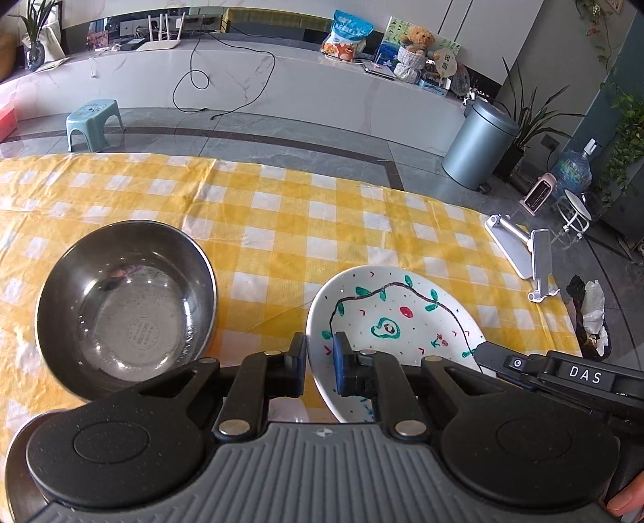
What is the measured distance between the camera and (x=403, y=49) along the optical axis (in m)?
1.023

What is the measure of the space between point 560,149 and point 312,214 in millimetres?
2116

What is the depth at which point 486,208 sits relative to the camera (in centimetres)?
116.3

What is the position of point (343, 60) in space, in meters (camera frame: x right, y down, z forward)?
(0.089, -0.903, 1.077)

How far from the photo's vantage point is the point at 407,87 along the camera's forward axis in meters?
1.070

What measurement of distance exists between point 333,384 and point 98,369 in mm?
136

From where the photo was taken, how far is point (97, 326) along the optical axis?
0.150 meters

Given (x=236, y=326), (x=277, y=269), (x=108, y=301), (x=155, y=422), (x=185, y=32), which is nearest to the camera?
(x=155, y=422)

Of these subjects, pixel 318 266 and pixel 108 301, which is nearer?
pixel 108 301

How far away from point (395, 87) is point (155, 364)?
129.1cm

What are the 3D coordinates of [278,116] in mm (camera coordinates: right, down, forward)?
(-192, -656, 1171)

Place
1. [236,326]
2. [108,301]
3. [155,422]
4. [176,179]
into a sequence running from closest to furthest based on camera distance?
[155,422] → [108,301] → [236,326] → [176,179]

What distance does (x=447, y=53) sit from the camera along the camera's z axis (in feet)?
3.447

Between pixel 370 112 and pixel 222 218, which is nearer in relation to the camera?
pixel 222 218

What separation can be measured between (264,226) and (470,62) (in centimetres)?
151.1

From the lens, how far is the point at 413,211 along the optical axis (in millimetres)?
352

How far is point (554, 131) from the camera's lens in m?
1.039

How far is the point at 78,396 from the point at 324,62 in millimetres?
1284

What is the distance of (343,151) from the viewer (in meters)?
1.126

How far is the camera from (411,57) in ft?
3.378

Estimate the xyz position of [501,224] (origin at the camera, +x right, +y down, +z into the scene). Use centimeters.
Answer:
(25.3, -6.3, 36.9)

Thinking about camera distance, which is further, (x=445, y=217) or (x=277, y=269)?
(x=445, y=217)

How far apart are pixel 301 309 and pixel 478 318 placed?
0.182 m
